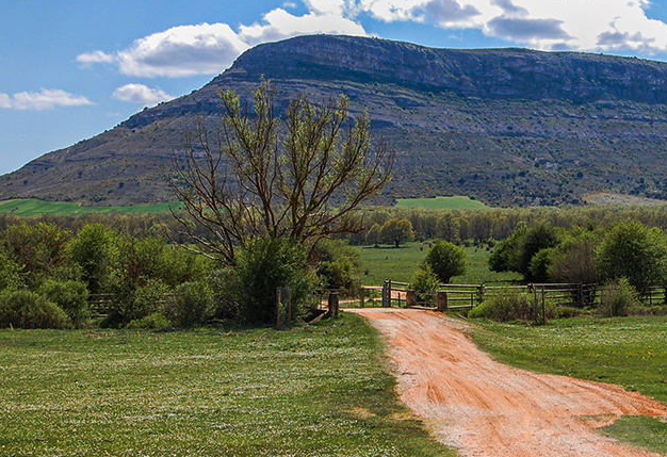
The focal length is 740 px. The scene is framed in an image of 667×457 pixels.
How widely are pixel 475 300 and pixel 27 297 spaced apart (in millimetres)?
20507

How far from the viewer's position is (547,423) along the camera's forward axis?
13.6m

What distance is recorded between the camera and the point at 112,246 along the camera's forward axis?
4281 centimetres

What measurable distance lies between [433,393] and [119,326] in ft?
74.9

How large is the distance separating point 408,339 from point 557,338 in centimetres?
541

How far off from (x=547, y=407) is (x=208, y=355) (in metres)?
12.0

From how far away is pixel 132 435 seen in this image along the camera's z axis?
13493 mm

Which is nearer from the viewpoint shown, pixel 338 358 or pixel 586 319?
pixel 338 358

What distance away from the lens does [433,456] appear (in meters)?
11.7

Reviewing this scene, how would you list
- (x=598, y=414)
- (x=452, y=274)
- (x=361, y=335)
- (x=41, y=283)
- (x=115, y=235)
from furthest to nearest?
(x=452, y=274)
(x=115, y=235)
(x=41, y=283)
(x=361, y=335)
(x=598, y=414)

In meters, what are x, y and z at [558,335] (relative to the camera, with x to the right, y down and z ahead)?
(8.26, 3.90, 26.77)

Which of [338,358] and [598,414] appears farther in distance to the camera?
[338,358]

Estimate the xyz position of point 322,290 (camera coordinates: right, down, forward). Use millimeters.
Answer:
(-552, 3235, 39236)

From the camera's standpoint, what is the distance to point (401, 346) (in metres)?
23.7

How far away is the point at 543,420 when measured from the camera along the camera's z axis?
45.5 feet

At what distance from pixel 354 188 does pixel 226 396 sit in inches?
944

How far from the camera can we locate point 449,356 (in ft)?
71.4

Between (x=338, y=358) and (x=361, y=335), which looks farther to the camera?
(x=361, y=335)

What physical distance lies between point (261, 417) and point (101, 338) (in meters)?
16.1

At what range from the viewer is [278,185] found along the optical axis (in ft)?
125

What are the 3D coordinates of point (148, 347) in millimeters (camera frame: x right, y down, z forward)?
(-6225, 4023, 25822)

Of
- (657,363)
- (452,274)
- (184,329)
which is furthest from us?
(452,274)

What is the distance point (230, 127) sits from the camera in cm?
3896
